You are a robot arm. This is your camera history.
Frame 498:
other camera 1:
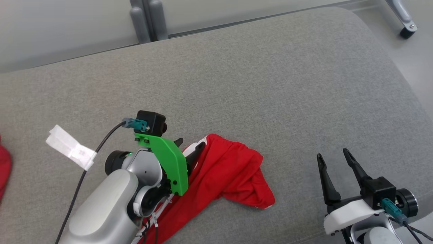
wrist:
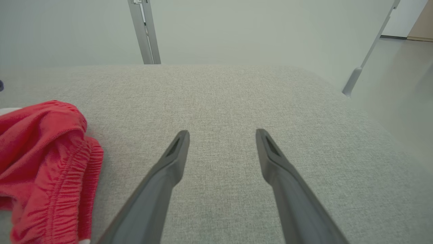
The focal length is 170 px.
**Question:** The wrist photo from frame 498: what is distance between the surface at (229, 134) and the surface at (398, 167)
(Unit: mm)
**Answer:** 220

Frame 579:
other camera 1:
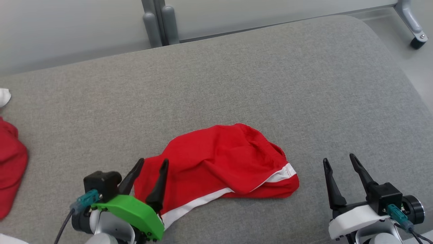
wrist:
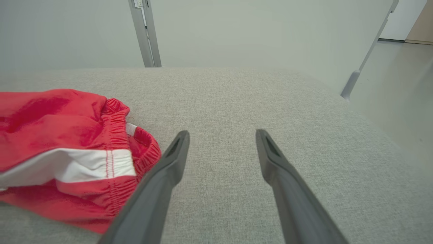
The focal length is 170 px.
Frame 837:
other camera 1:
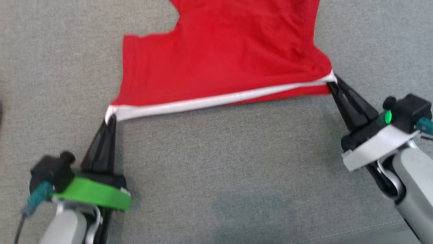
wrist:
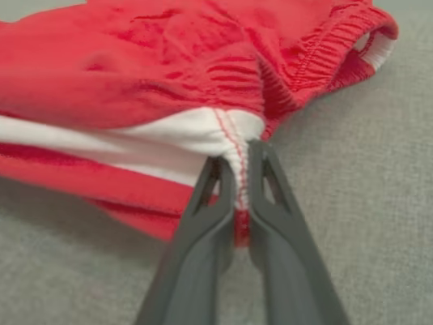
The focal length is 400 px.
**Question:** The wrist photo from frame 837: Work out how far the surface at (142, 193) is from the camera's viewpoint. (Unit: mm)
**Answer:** 135

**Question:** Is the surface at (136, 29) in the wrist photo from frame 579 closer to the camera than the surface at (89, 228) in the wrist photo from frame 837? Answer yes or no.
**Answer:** No.

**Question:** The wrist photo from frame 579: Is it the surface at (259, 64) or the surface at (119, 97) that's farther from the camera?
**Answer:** surface at (259, 64)

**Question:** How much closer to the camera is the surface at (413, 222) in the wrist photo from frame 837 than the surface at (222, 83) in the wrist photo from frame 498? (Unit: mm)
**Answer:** 170

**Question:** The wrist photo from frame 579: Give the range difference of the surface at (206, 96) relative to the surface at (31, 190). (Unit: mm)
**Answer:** 175

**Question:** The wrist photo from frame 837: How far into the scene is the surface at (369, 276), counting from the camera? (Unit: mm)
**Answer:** 150

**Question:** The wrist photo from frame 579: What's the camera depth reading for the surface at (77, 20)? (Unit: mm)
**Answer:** 598

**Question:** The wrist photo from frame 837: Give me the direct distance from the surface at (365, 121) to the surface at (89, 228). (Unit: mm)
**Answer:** 141

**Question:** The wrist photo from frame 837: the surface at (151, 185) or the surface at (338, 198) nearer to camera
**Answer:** surface at (151, 185)

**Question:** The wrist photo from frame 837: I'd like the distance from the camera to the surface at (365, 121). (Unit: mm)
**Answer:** 200

